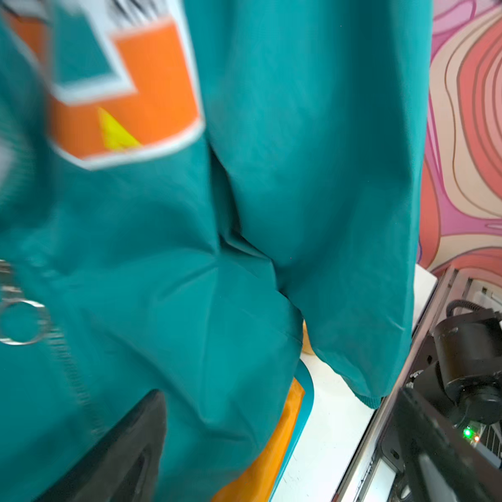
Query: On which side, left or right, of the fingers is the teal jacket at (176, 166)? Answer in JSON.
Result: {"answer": "left"}
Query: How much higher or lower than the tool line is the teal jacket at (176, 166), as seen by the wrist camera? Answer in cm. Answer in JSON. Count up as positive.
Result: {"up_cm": 6.7}
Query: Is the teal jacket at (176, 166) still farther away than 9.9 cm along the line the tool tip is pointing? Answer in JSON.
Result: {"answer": false}
